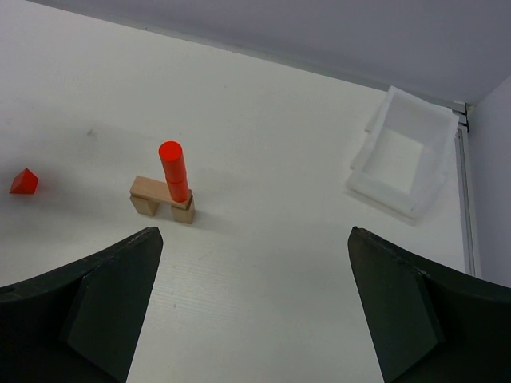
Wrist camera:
Query: Based on the image, is the cylinder more than 1 centimeter across? (yes/no)
Result: yes
Query: If the camera stays put, does the cylinder need to go right or left to end up horizontally centred?
Result: right
Query: So if the tan block at (144, 207) were to go to where the cylinder at (171, 151) is, what's that move in the camera's left/right, up/down and forward/back? I need it in centimeters.
Result: 6.4 centimeters to the right / 6.3 centimeters up / 10.9 centimeters back
